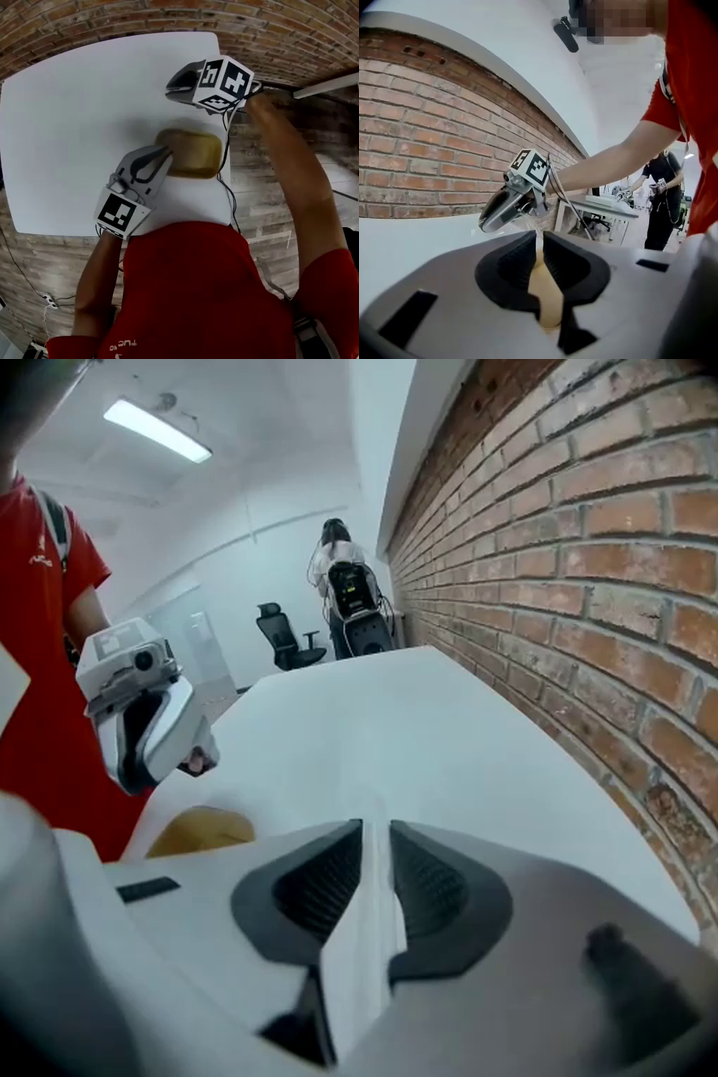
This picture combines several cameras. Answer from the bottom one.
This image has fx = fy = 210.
How far are the office chair located at (291, 636) and point (417, 540) from each other, in cm? No need to be exact. Don't use digits.
two hundred six centimetres
Camera-to-point (418, 630) range, in cm? No need to be exact. Don't use digits.
one hundred thirty-eight centimetres
Of the two, point (417, 540) and the office chair located at (291, 636), which is closest to the camera?
point (417, 540)
